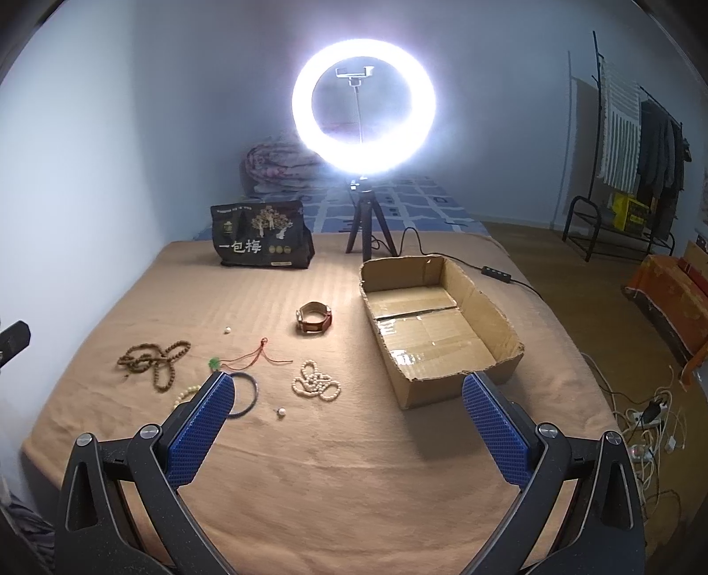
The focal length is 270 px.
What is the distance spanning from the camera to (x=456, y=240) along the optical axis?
27.47 inches

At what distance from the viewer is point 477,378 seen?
0.097 m

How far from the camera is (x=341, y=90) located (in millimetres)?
397

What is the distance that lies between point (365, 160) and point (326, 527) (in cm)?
55.3

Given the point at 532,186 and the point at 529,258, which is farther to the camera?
the point at 532,186

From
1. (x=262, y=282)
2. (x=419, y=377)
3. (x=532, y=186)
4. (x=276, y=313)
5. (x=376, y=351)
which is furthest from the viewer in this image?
(x=532, y=186)

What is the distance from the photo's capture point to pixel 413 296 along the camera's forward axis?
48.1 centimetres

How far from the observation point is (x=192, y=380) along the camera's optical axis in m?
0.338

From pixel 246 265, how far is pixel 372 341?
1.215 ft

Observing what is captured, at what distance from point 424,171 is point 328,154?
4.582 ft

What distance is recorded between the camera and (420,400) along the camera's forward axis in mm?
289

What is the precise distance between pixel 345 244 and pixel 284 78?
1311 mm

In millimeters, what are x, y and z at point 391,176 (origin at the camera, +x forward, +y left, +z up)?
(1446, -247, 673)

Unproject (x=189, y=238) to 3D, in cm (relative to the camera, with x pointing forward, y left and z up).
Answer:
(83.0, 56.3, 19.8)

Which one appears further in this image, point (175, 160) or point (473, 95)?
point (473, 95)

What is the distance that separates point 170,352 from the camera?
0.379m

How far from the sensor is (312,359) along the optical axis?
37.5cm

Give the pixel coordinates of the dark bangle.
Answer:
(248, 393)

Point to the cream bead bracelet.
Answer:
(184,394)
